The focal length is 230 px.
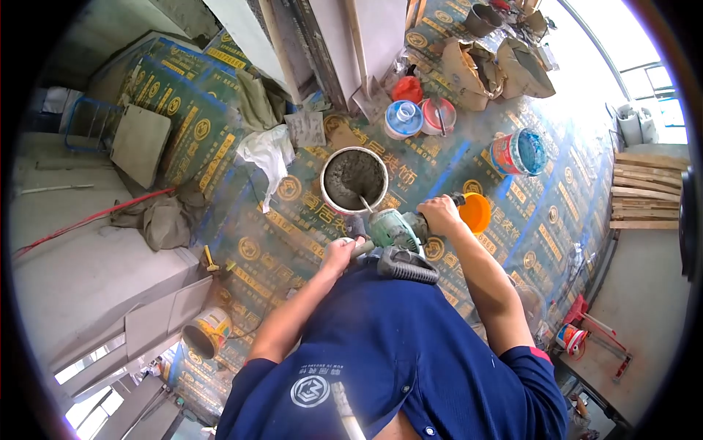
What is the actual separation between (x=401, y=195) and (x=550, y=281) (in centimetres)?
170.6

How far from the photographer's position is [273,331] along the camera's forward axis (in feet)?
1.254

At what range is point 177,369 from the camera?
4.488 ft

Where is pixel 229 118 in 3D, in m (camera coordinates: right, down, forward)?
(-0.854, -0.720, 1.241)

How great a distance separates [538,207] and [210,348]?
2610 millimetres

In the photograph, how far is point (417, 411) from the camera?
0.158 meters

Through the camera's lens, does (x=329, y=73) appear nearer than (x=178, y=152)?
Yes

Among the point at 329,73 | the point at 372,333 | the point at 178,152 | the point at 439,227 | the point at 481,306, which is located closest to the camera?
the point at 372,333

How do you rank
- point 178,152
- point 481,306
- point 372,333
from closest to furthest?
point 372,333
point 481,306
point 178,152

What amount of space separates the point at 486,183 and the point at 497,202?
6.69 inches

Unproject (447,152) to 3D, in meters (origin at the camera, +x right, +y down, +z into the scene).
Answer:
(0.591, -0.458, 1.301)

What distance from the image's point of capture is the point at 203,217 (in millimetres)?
1372

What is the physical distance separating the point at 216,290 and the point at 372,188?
4.333 feet

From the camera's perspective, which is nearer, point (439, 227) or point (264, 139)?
point (439, 227)

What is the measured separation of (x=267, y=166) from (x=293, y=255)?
0.580 meters

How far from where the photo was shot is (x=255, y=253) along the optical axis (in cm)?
136.7

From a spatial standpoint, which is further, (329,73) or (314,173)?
(314,173)

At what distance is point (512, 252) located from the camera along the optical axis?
141.8cm

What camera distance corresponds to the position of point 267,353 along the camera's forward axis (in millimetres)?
352

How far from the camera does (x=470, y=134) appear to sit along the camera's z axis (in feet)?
4.226

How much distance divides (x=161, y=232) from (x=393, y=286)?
1471mm

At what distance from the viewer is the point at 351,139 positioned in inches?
51.69

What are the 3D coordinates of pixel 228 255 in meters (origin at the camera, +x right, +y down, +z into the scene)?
(-0.898, 0.217, 1.419)
